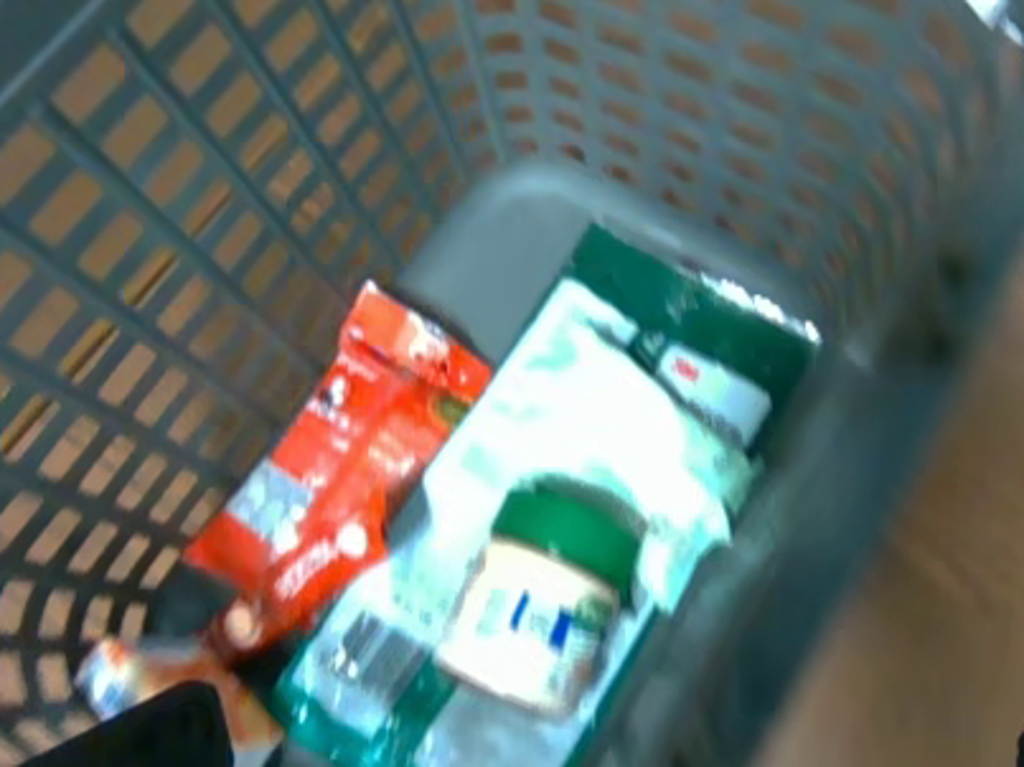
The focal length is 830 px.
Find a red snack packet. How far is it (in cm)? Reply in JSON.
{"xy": [293, 537], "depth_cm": 39.2}
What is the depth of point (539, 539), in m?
0.339
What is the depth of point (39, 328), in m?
0.273
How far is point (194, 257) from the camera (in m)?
0.313
